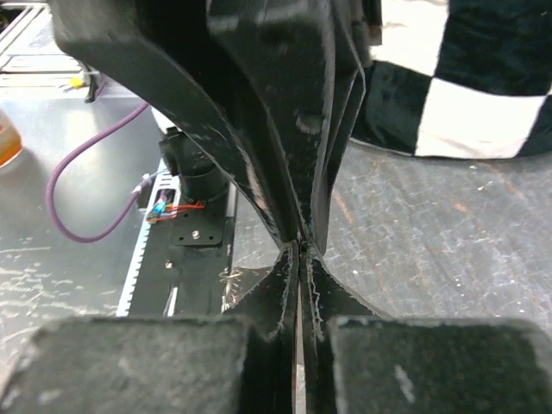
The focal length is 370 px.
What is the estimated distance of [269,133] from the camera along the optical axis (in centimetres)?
10.8

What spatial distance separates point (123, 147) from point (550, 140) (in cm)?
69.7

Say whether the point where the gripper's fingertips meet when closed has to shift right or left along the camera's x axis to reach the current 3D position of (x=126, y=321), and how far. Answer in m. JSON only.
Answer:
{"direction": "left", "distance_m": 0.024}

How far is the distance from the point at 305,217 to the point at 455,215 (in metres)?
0.464

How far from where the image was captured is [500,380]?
0.029m

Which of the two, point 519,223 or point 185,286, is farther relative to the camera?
point 519,223

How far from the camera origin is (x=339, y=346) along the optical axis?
0.033m

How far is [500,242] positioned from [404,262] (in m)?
0.145

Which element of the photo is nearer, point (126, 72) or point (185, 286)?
point (126, 72)

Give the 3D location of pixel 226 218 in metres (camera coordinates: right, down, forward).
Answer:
(-0.070, 0.017, 0.541)

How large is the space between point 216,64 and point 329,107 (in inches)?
1.21

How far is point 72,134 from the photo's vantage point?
67.7 cm

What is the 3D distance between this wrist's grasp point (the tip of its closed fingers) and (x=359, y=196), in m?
0.428

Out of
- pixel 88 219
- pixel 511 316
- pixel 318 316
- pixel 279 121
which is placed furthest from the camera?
pixel 88 219

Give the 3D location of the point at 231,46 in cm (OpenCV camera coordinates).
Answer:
(-0.9, -3.1, 7.3)

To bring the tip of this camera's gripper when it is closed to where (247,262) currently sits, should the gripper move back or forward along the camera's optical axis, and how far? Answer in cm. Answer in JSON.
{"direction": "forward", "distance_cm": 34.6}

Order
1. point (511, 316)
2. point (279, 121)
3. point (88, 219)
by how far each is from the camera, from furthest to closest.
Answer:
point (88, 219) → point (511, 316) → point (279, 121)

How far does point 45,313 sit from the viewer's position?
46.1cm

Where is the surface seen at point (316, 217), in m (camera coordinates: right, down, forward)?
(0.016, 0.004, 0.143)

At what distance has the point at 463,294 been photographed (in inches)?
17.66

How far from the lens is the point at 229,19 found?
2.69 inches

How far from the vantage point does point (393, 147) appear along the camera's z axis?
605 mm

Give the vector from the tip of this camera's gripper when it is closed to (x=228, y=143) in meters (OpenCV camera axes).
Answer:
(-0.024, -0.036, -0.036)

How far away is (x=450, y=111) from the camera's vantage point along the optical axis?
0.527 meters

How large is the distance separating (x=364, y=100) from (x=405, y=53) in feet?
0.330

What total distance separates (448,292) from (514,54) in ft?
1.045

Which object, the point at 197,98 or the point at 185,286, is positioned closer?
the point at 197,98
